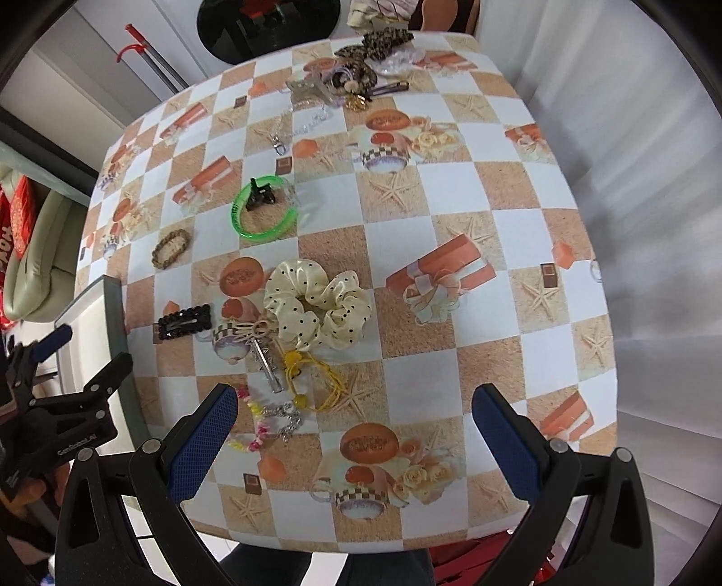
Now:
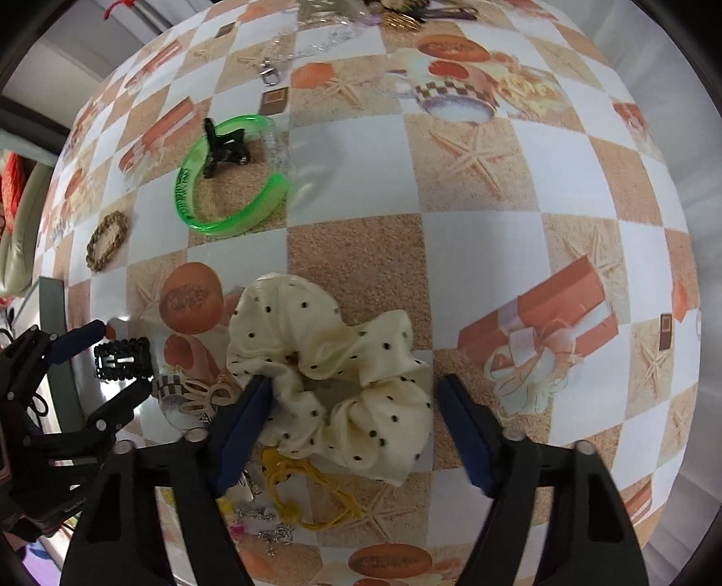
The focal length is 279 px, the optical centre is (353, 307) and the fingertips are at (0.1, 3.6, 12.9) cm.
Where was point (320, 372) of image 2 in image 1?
[315, 300]
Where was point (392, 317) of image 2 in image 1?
[349, 272]
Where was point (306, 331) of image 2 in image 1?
[309, 279]
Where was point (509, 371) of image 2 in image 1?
[417, 297]
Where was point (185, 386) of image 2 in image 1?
[236, 327]
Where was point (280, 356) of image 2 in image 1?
[294, 294]
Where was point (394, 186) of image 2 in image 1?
[350, 212]
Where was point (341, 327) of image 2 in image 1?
[326, 276]
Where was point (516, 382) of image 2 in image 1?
[423, 303]
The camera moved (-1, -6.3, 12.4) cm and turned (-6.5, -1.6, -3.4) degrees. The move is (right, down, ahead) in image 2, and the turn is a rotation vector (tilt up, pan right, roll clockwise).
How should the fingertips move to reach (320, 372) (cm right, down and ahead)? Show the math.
Match in image 1: (315, 300)
Lens distortion: small
With the camera's turn undone = (315, 300) rotated by (6.5, 1.6, 3.4) degrees = (324, 266)
Shift in y = 266 - 372 = -106 px
Pixels from centre = 266 - 307 = -41 px
Depth = (focal length * move down - pixels from centre * move ahead) / shift = (279 * (-6.3) - (-41) * 12.4) / (-106) = (-1757.7 - (-508.4)) / (-106) = -1249.3 / (-106) = 11.8 cm
Right of the camera = (x - centre x) * depth / focal length = (320 - 353) * 11.8 / 279 = -1.4 cm
Down from the camera = (y - centre y) * depth / focal length = (372 - 307) * 11.8 / 279 = 2.7 cm
From the fingertips = (right, down, depth) - fingertips = (-1.4, 2.7, 11.8) - (0.1, 3.6, 12.9) = (-1.5, -0.9, -1.1) cm
Would closing now pinch that exact spot? maybe
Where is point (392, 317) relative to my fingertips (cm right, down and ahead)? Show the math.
Match in image 1: (349, 272)
Lens distortion: small
With the camera's turn undone = (349, 272) rotated by (6.5, 1.6, 3.4) degrees = (360, 239)
Shift in y = 239 - 317 = -78 px
Pixels from centre = 239 - 307 = -68 px
Depth = (focal length * move down - pixels from centre * move ahead) / shift = (279 * (-6.3) - (-68) * 12.4) / (-78) = (-1757.7 - (-843.2)) / (-78) = -914.5 / (-78) = 11.7 cm
Right of the camera = (x - centre x) * depth / focal length = (392 - 353) * 11.7 / 279 = 1.6 cm
Down from the camera = (y - centre y) * depth / focal length = (317 - 307) * 11.7 / 279 = 0.4 cm
From the fingertips = (right, down, depth) - fingertips = (1.6, 0.4, 11.7) - (0.1, 3.6, 12.9) = (1.5, -3.2, -1.2) cm
Would closing now pinch that exact spot? no
